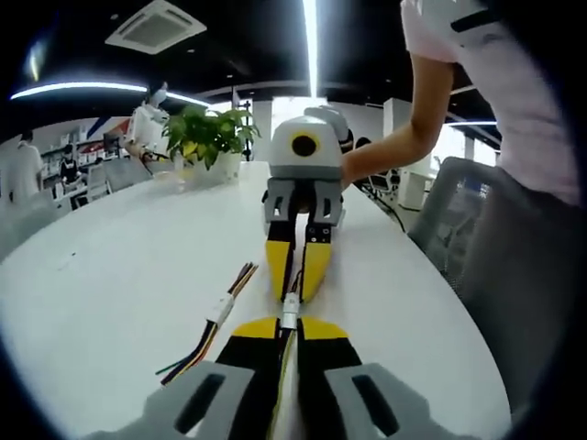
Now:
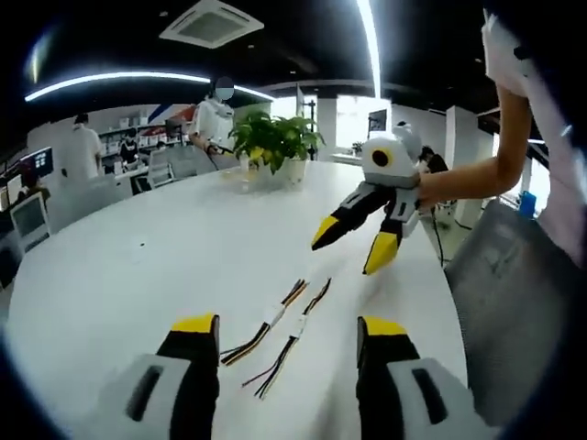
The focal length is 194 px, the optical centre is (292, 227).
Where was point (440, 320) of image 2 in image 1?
[423, 282]
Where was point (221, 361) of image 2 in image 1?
[162, 382]
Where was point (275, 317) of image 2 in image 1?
[223, 312]
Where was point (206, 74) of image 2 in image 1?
[145, 83]
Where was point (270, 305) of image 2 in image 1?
[215, 300]
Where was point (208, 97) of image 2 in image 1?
[145, 103]
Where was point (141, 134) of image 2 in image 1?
[80, 151]
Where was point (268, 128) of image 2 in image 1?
[202, 123]
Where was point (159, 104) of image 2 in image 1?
[98, 117]
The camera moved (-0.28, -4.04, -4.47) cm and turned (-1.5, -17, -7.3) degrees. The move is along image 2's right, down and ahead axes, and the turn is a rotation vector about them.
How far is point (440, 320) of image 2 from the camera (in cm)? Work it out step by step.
Match in image 1: (423, 282)
Lens distortion: too large to triangulate
Depth by eye ≈ 18.2 cm
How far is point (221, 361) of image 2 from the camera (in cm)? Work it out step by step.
Match in image 1: (162, 382)
Lens distortion: too large to triangulate
Depth by eye ≈ 14.8 cm
